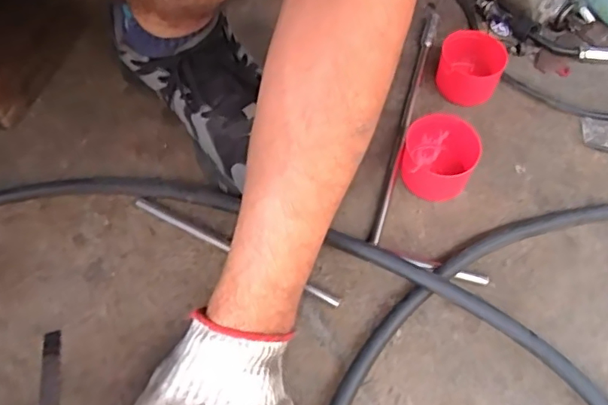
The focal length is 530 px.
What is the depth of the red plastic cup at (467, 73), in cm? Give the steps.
Edges: (469, 29), (469, 107)
Real span: about 8.2 cm
Span in pixels = 107 - 29 = 78 px
Depth = focal length * real span / span in pixels = 530 * 8.2 / 78 = 55.7 cm
